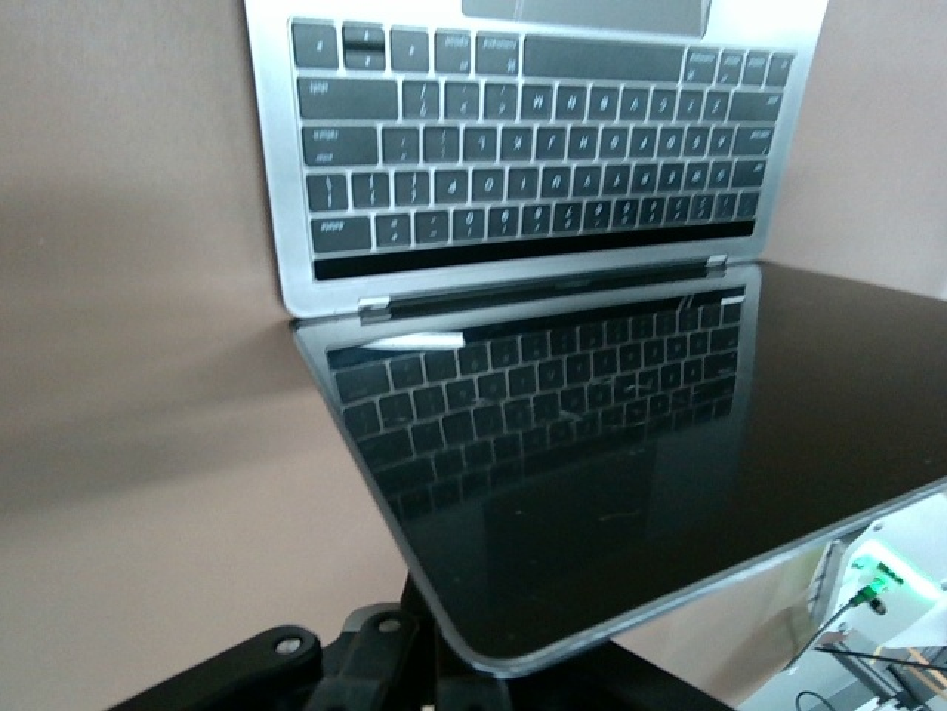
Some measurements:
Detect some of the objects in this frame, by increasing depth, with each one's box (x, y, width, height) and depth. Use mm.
silver laptop: [246, 0, 580, 317], 256 mm
white electronic device: [814, 493, 133, 154], 631 mm

